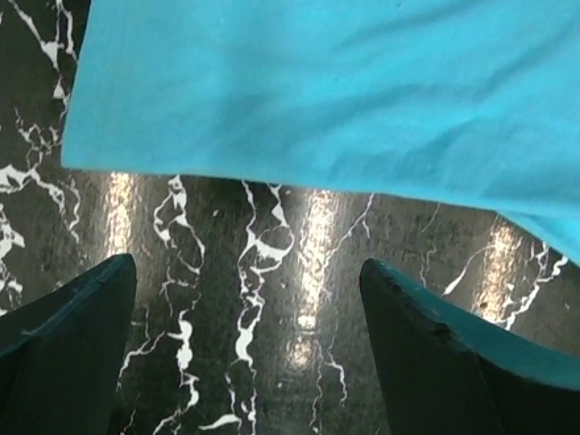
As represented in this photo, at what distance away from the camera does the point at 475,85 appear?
0.262 metres

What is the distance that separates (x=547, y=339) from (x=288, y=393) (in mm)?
152

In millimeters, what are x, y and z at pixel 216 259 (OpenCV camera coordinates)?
(-39, 22, 274)

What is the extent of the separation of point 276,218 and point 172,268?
62 millimetres

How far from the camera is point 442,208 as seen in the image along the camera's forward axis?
0.919 feet

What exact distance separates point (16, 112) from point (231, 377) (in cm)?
18.2

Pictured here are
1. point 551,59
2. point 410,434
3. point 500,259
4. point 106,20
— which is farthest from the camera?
point 500,259

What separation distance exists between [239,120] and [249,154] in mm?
18

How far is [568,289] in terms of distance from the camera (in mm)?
298

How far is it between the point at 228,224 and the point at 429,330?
0.596 ft

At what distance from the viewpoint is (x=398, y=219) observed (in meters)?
0.279

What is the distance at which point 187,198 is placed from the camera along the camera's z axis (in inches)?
10.42

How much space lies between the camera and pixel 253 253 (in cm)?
27.5

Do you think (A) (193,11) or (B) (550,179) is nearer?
(A) (193,11)

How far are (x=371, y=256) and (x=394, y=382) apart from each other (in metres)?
0.161

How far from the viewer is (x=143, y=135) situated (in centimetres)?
25.4

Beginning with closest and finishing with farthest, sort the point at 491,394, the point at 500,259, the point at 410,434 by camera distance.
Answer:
the point at 491,394, the point at 410,434, the point at 500,259

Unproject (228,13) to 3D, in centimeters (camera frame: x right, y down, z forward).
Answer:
(-3.0, -9.8, 24.3)

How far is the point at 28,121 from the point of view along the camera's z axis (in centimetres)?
24.7

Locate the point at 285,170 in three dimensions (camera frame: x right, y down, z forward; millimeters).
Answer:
(-3, -24, 265)

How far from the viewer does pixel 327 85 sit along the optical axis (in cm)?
25.6

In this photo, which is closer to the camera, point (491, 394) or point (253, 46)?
point (491, 394)

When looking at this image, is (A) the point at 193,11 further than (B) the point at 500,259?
No
